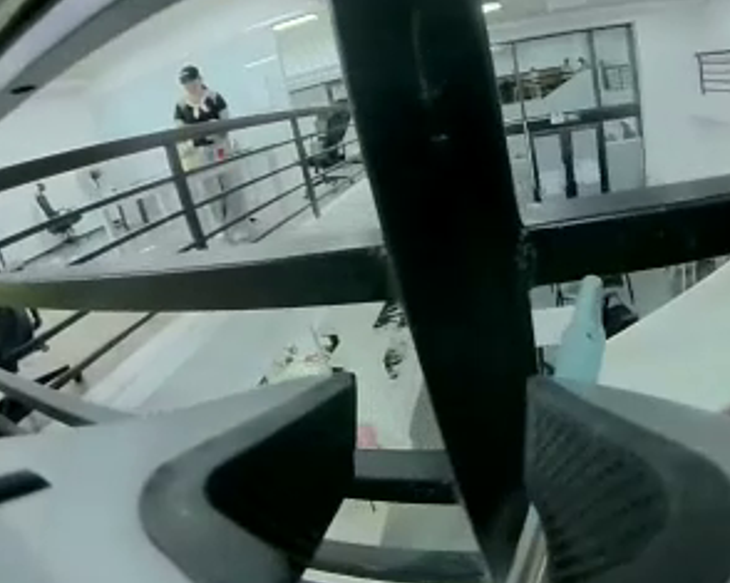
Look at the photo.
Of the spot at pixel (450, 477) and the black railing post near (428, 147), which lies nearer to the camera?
The black railing post near (428, 147) is nearer.
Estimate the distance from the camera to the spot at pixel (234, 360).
Maybe 1938 mm.
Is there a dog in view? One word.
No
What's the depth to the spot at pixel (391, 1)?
The spot at pixel (391, 1) sits about 112 mm away.
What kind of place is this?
An indoor office-like space with railings
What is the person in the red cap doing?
The cap is black, not red; they're standing behind a railing
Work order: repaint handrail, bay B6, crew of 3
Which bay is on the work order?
Bay B6
